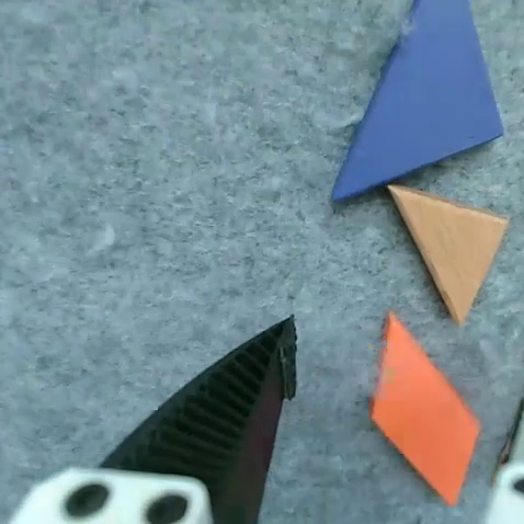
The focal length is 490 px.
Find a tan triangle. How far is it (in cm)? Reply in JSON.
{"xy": [453, 246], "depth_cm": 13.6}
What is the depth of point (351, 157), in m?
0.128
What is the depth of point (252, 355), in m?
0.116
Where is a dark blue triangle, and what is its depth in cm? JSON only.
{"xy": [432, 95], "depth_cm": 12.3}
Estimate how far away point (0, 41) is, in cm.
12.8
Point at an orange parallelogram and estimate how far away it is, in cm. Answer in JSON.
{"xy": [425, 409], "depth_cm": 15.4}
